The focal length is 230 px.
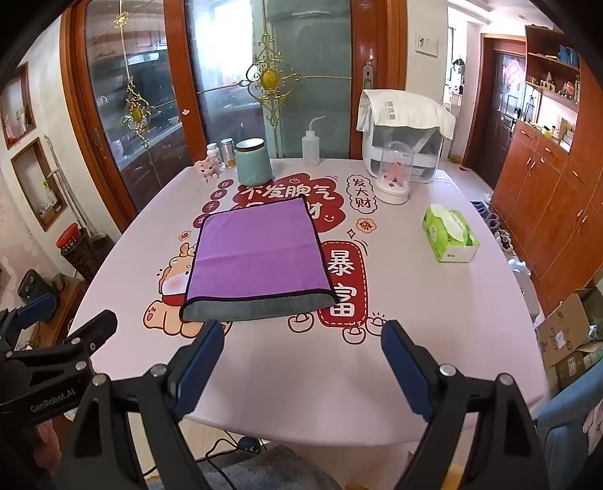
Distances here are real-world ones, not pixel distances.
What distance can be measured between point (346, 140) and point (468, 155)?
2.87 m

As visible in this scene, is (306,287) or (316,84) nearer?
(306,287)

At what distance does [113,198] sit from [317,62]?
4.411 ft

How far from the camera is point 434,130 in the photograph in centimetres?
53.8

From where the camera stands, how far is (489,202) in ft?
5.72

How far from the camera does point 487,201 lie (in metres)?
1.85

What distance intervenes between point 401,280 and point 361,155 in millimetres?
599

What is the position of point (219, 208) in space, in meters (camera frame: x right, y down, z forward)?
(-0.244, -0.150, 0.633)

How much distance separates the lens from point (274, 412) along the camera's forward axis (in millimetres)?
283

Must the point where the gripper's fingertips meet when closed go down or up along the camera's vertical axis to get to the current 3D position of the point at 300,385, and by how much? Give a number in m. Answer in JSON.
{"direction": "down", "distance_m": 0.153}

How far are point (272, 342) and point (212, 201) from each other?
1.632 feet

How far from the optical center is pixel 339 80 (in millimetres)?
634

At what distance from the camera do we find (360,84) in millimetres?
624

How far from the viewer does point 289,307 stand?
388 millimetres

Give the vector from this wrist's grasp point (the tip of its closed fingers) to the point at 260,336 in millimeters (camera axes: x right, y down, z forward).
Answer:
(-72, 93, 241)

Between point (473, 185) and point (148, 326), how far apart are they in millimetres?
3212

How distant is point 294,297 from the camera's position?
1.285 feet

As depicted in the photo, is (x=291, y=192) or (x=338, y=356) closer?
(x=338, y=356)

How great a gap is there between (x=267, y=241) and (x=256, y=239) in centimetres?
2.7

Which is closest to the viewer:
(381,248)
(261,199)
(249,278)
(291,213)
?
(249,278)

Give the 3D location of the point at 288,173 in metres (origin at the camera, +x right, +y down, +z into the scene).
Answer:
(-0.048, -0.293, 0.753)

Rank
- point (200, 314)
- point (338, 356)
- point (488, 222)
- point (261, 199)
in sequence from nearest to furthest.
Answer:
point (338, 356) < point (200, 314) < point (261, 199) < point (488, 222)

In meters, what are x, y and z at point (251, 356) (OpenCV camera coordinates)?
(-0.083, 0.157, 0.346)

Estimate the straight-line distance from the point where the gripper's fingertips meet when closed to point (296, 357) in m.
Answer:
0.25

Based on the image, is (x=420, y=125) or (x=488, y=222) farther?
(x=488, y=222)

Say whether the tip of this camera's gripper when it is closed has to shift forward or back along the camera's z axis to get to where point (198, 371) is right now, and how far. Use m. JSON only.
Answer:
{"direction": "back", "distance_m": 0.050}

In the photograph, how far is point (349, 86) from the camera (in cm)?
64.9
